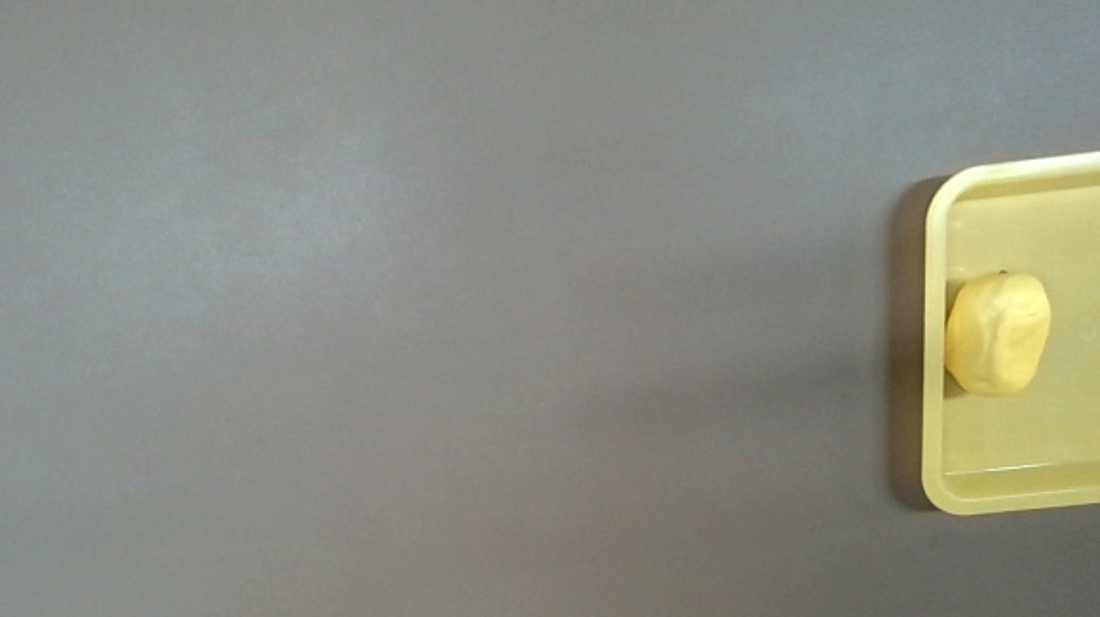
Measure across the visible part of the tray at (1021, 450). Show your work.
Real size ≈ 25.7 cm
Opposite edges: (1010, 164), (1010, 509)
Size in pixels = 509 - 164 = 345 px
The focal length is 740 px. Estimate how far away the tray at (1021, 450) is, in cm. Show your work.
Distance = focal length · real size / size in pixels = 740 · 25.7 / 345 = 55.1 cm
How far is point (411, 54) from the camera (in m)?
0.538
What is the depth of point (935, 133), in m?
0.528
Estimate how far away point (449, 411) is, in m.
0.597
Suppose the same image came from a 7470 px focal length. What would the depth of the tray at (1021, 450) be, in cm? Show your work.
Distance = focal length · real size / size in pixels = 7470 · 25.7 / 345 = 556.5 cm
